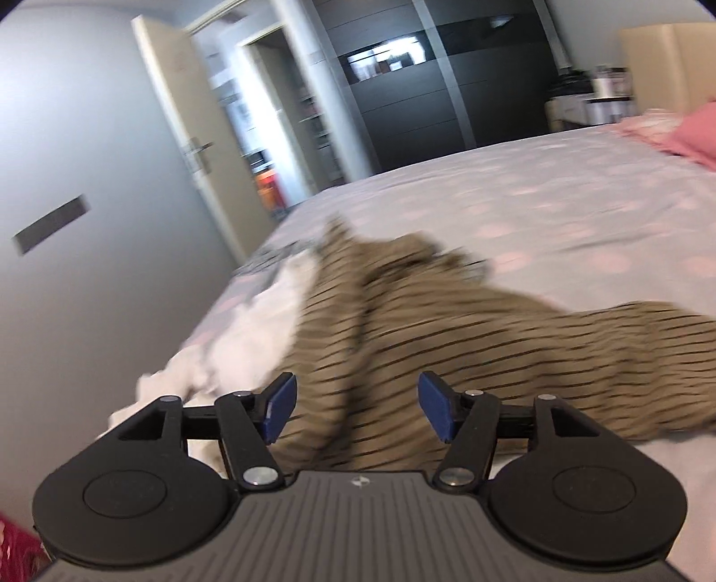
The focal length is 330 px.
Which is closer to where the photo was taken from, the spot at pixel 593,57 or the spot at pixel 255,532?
the spot at pixel 255,532
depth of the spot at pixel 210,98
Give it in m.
about 1.98 m
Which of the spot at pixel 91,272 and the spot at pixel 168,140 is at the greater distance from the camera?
the spot at pixel 168,140
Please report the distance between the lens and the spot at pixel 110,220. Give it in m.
about 1.24 m
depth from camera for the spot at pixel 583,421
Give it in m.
about 0.07 m
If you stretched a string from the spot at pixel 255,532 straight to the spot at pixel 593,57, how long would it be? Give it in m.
about 2.67 m
